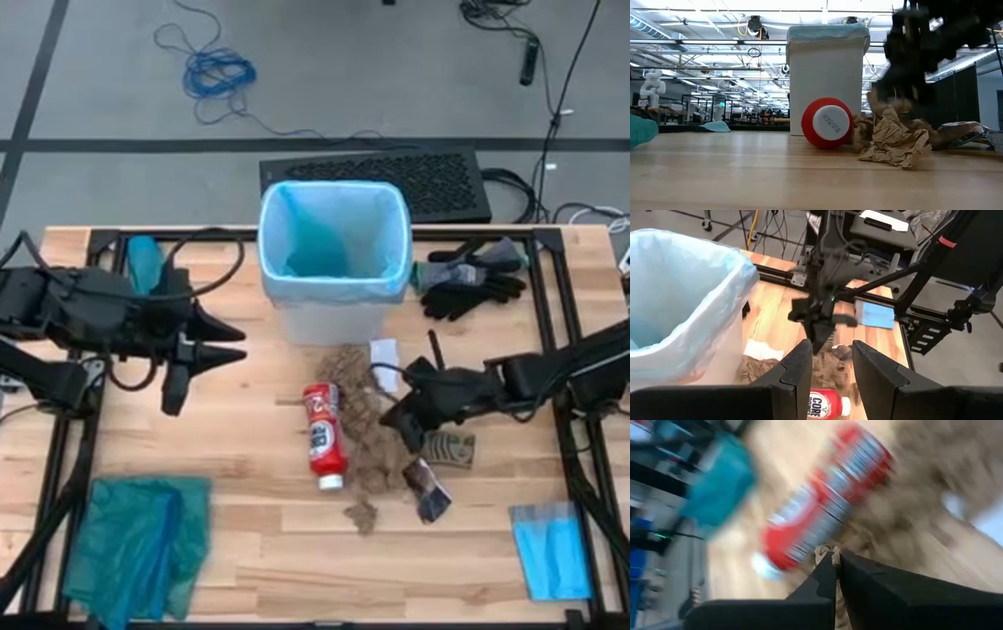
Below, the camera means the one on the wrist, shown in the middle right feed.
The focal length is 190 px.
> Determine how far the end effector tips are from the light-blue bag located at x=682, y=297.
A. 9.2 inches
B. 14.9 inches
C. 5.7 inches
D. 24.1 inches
B.
